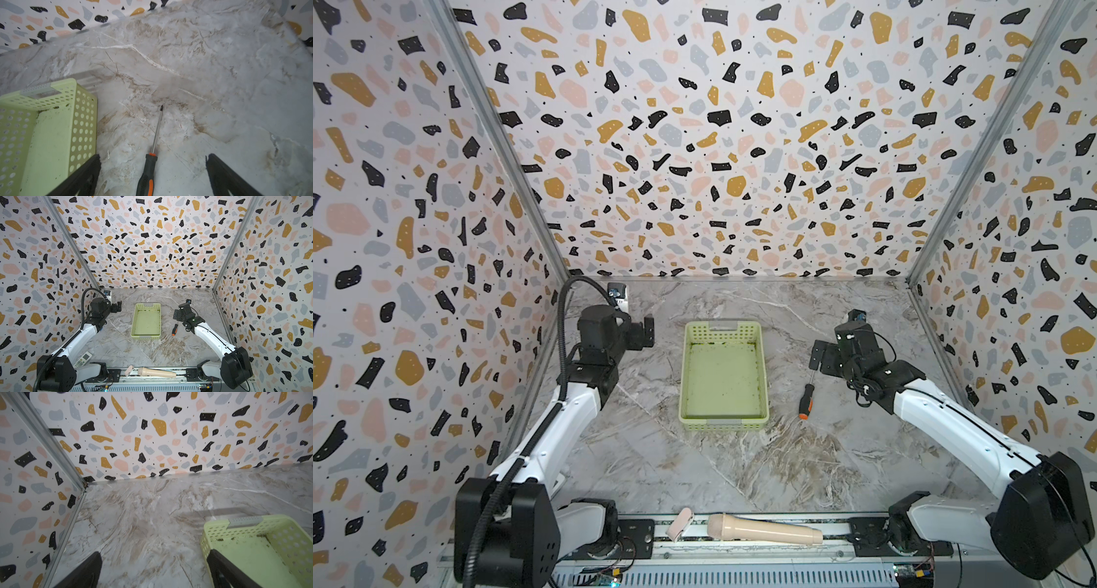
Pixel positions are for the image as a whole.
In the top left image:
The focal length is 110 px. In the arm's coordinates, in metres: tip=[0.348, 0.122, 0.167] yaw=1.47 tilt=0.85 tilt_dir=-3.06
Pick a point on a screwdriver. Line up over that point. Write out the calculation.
Screwdriver: at (148, 169)
Where the gripper would land: (167, 149)
Offset right in the image ≈ -0.035 m
Offset up in the image ≈ -0.033 m
Image right, in the arm's axes = (cos(yaw), sin(yaw)) = (cos(1.47), sin(1.47)) = (0.101, 0.995)
Image up, in the arm's axes = (-sin(yaw), cos(yaw)) = (-0.995, 0.101)
Move = offset right × image right + offset up × image up = -0.035 × (0.101, 0.995) + (-0.033) × (-0.995, 0.101) = (0.029, -0.038) m
New position = tip + move = (0.348, 0.122) + (0.029, -0.038) = (0.377, 0.084) m
Length of the move = √(0.029² + (-0.038)²) = 0.048 m
Lined up already (within 0.02 m)? 0.048 ≥ 0.02, so no
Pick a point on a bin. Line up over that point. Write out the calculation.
Bin: at (81, 118)
Where the gripper would land: (167, 149)
Offset right in the image ≈ -0.168 m
Offset up in the image ≈ 0.055 m
Image right, in the arm's axes = (cos(yaw), sin(yaw)) = (cos(1.47), sin(1.47)) = (0.101, 0.995)
Image up, in the arm's axes = (-sin(yaw), cos(yaw)) = (-0.995, 0.101)
Move = offset right × image right + offset up × image up = -0.168 × (0.101, 0.995) + 0.055 × (-0.995, 0.101) = (-0.072, -0.162) m
New position = tip + move = (0.348, 0.122) + (-0.072, -0.162) = (0.276, -0.040) m
Length of the move = √((-0.072)² + (-0.162)²) = 0.177 m
Lined up already (within 0.02 m)? 0.177 ≥ 0.02, so no
